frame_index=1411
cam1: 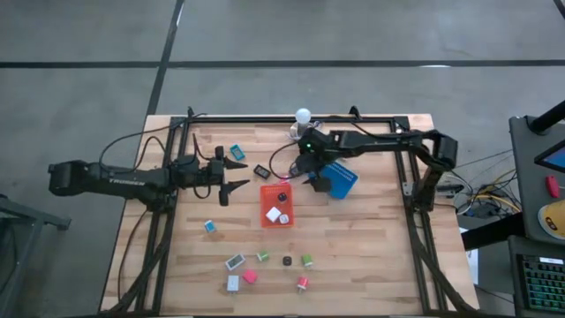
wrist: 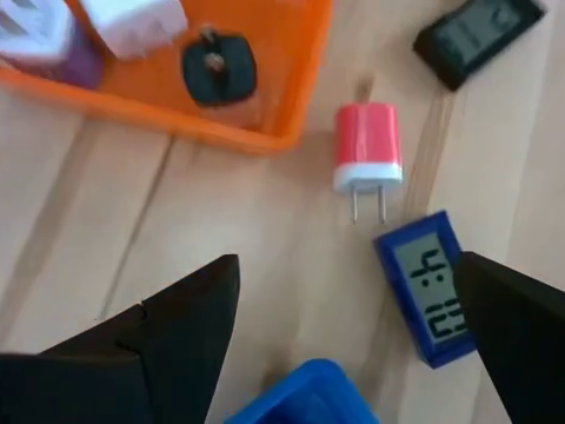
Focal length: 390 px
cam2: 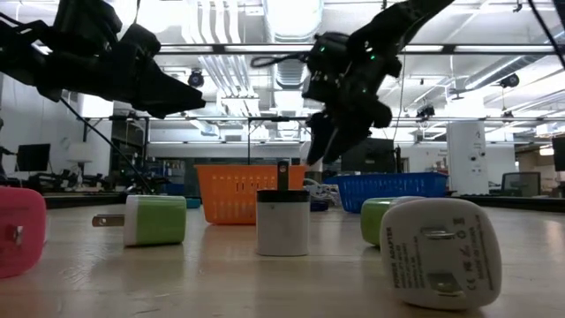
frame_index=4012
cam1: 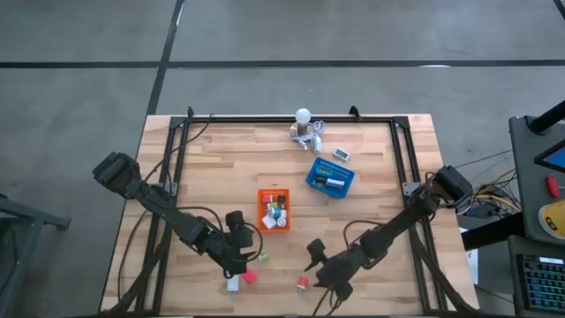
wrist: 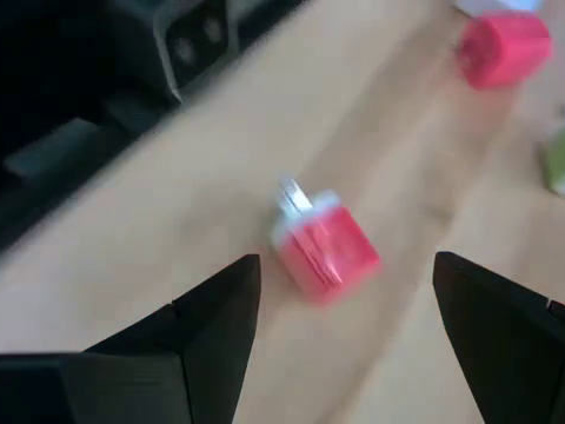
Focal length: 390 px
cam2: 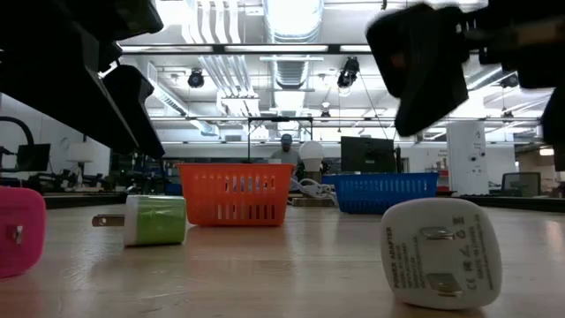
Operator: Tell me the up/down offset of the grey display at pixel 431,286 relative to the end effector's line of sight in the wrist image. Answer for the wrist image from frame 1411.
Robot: The vertical component of the grey display at pixel 431,286's offset from the gripper axis, in the wrist image, is 4.3 cm down.
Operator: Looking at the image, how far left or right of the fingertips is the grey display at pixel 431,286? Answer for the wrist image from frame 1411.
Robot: To line the gripper up with the grey display at pixel 431,286, it needs to move 4.2 cm right.
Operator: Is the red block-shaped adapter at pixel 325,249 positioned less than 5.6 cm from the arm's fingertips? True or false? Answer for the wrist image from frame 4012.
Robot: True
